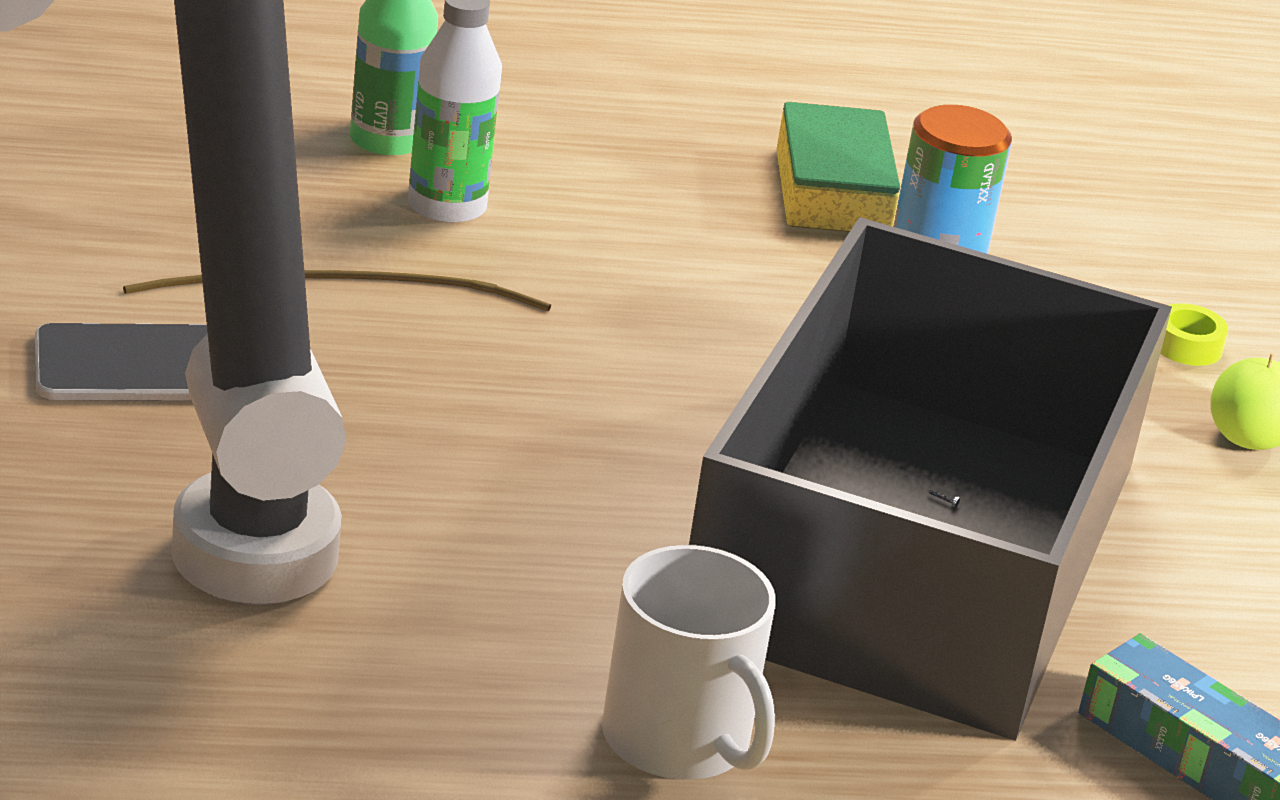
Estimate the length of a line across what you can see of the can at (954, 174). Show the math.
Real size ~ 6.5 cm
Opposite edges: (905, 164), (1002, 185)
Size in pixels = sqrt((1002 - 905)**2 + (185 - 164)**2) = 99 px
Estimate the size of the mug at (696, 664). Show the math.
Real size ~ 12.3 cm
Opposite edges: (680, 778), (713, 548)
Size in pixels = sqrt((713 - 680)**2 + (778 - 548)**2) = 232 px
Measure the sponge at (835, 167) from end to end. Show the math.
Real size ~ 8.4 cm
Opposite edges: (779, 163), (897, 173)
Size in pixels = sqrt((897 - 779)**2 + (173 - 163)**2) = 118 px
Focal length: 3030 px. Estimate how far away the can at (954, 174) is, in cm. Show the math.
Depth = focal length * real size / size in pixels = 3030 * 6.5 / 99 = 198.9 cm
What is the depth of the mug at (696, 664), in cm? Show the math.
Depth = focal length * real size / size in pixels = 3030 * 12.3 / 232 = 160.6 cm
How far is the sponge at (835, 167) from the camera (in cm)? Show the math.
Depth = focal length * real size / size in pixels = 3030 * 8.4 / 118 = 215.7 cm
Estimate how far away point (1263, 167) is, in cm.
226.9
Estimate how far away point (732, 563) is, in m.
1.610
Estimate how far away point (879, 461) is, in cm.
186.9
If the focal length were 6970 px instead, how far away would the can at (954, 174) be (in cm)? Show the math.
Depth = focal length * real size / size in pixels = 6970 * 6.5 / 99 = 457.6 cm
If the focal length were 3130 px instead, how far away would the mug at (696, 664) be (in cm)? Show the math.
Depth = focal length * real size / size in pixels = 3130 * 12.3 / 232 = 165.9 cm
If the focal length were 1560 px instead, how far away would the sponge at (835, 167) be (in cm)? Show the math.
Depth = focal length * real size / size in pixels = 1560 * 8.4 / 118 = 111.1 cm
